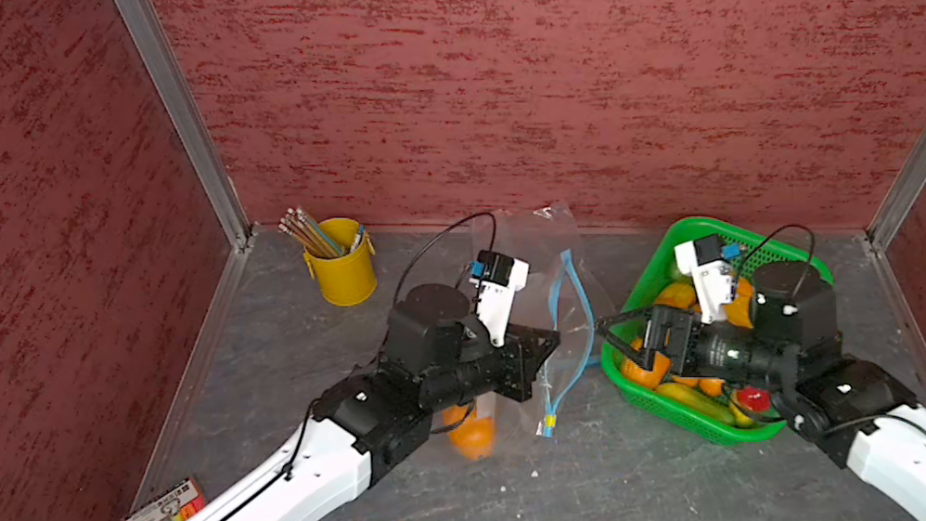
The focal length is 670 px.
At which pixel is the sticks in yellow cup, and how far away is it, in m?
(294, 221), 0.998 m
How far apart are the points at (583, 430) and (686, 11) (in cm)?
60.8
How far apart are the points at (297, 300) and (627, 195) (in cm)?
60.0
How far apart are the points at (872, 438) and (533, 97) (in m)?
0.712
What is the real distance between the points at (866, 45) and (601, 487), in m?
0.742
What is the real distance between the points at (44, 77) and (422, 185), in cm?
55.4
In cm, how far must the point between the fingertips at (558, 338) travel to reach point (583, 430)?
26.9
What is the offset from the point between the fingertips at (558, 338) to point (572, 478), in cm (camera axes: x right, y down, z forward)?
2.8, 20.6, 17.5
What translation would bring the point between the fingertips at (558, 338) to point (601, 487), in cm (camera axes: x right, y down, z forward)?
6.7, 21.6, 16.8
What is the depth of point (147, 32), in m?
0.943
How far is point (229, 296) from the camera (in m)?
1.172
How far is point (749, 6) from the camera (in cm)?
92.7
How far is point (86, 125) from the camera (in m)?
0.846
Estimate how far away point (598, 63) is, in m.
0.993
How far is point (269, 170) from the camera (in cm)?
116.8
